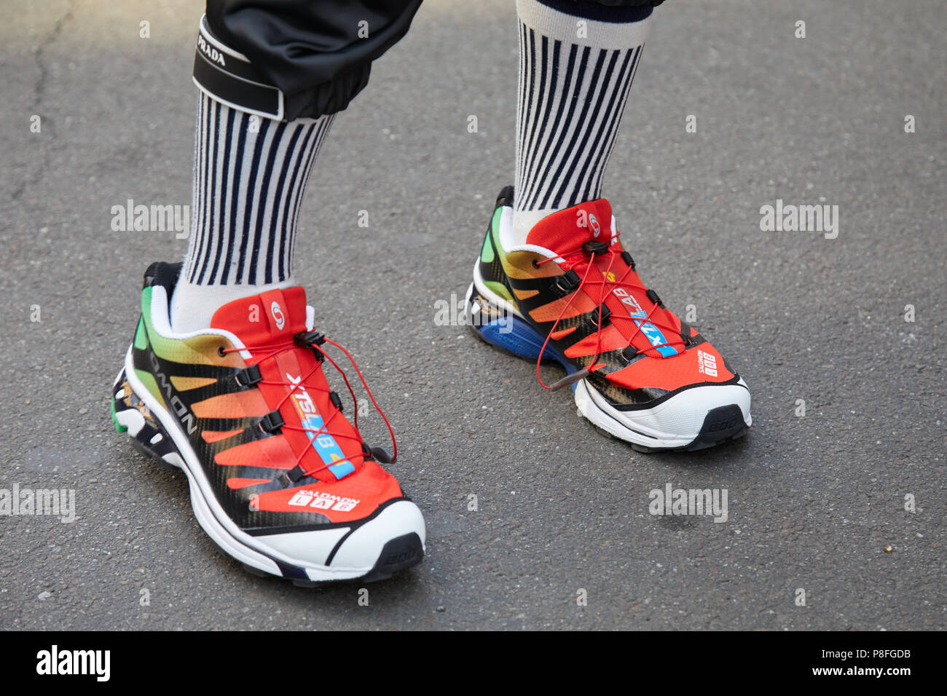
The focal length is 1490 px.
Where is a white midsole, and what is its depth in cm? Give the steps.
Location: (641, 419)
Opposite edges: (465, 303), (749, 425)
Span in pixels = √((749 - 465)² + (425 - 303)²) = 309 px
True span ≈ 25.2 cm
Distance = focal length · true span / span in pixels = 1490 · 25.2 / 309 = 121.5 cm
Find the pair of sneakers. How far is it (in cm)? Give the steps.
Location: (311, 437)
Opposite edges: (145, 452), (694, 328)
Span in pixels = √((694 - 145)² + (452 - 328)²) = 563 px
True span ≈ 43.2 cm
Distance = focal length · true span / span in pixels = 1490 · 43.2 / 563 = 114.3 cm
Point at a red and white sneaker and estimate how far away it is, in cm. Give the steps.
Location: (265, 440)
Opposite edges: (143, 292), (387, 576)
Span in pixels = √((387 - 143)² + (576 - 292)²) = 374 px
True span ≈ 27.9 cm
Distance = focal length · true span / span in pixels = 1490 · 27.9 / 374 = 111.2 cm
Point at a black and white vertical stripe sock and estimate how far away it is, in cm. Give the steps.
Location: (242, 207)
Opposite edges: (205, 327), (269, 120)
Span in pixels = √((269 - 205)² + (327 - 120)²) = 217 px
True span ≈ 16.0 cm
Distance = focal length · true span / span in pixels = 1490 · 16.0 / 217 = 109.9 cm
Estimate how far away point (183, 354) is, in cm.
112.8
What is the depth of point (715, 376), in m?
1.23
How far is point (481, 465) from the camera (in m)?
1.23
